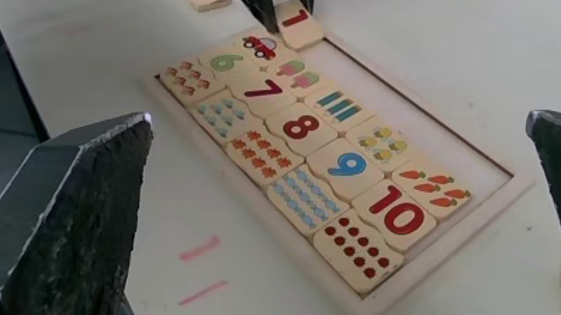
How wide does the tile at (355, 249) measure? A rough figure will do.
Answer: 35 mm
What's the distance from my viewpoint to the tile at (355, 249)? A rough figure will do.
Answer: 254 mm
